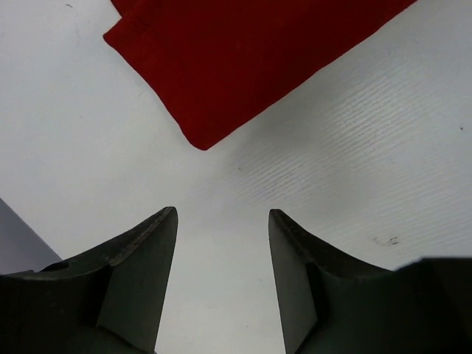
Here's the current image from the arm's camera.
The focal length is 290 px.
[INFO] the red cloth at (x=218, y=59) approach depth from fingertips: 8.3 centimeters
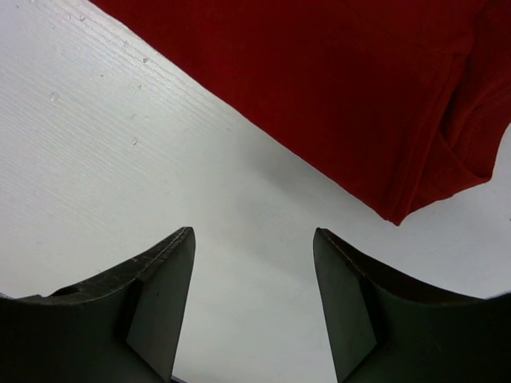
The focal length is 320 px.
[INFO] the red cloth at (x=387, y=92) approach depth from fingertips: 5.8 centimeters
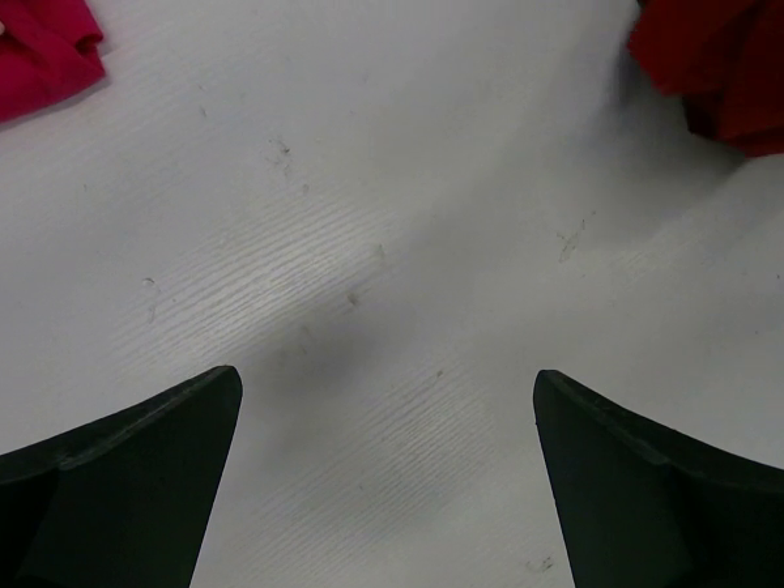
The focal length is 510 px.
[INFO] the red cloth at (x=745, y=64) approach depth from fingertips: 16.2 centimeters
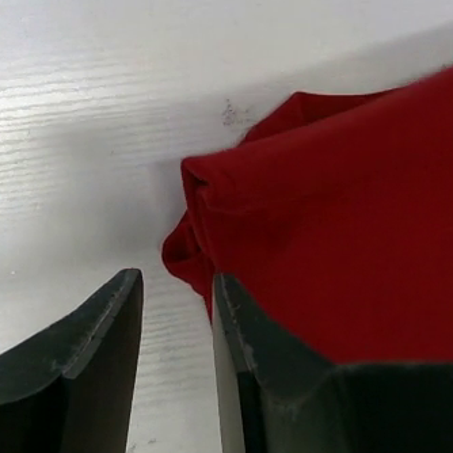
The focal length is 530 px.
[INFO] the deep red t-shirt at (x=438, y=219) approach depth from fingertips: 7.3 centimeters
